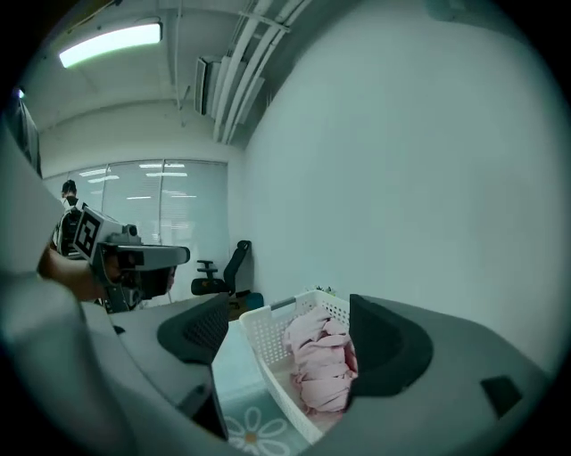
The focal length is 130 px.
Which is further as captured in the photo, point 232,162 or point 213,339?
point 232,162

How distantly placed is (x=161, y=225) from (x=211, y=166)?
4.210ft

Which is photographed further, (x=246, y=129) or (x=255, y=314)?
(x=246, y=129)

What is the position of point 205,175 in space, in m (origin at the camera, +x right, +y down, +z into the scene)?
(-1.355, -0.856, 1.994)

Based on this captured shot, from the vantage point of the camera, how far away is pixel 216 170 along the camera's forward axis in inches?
81.23

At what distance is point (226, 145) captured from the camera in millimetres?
2025

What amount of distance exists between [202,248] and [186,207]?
2.372 ft

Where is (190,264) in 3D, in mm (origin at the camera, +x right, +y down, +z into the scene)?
(-1598, 642, 1931)

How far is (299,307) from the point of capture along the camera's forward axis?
1.182 feet

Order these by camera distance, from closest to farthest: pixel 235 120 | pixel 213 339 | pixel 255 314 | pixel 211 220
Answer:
pixel 213 339 < pixel 255 314 < pixel 235 120 < pixel 211 220

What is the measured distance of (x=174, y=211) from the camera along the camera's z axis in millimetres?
1806

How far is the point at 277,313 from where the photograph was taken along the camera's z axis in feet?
1.067

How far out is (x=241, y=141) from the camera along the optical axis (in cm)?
211.9

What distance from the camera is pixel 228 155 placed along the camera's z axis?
81.55 inches

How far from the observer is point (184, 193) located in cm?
186.1

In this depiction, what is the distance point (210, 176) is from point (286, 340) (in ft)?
8.015

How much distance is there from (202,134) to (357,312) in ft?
9.170

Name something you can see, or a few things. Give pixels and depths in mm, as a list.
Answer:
- basket [268,343]: 297 mm
